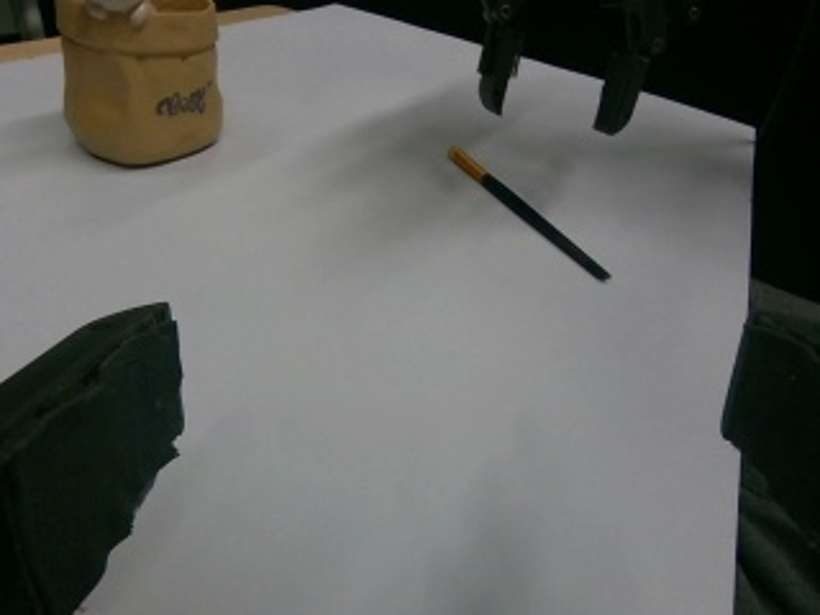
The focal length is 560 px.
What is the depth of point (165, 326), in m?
0.087
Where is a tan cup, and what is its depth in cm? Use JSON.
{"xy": [142, 88], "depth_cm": 28.2}
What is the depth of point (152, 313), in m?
0.086
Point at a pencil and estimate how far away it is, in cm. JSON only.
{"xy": [457, 155], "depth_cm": 37.1}
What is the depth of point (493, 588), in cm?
15.5
